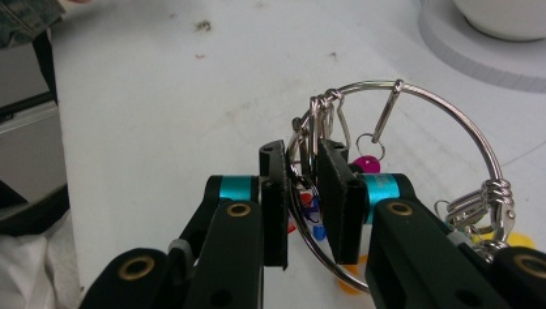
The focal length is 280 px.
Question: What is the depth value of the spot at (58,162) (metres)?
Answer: 1.06 metres.

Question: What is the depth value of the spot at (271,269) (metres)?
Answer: 0.17 metres.

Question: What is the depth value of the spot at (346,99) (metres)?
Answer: 0.24 metres.

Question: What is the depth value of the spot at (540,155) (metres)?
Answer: 0.20 metres.

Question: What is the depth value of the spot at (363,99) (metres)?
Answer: 0.24 metres.

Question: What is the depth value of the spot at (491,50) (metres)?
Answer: 0.24 metres.

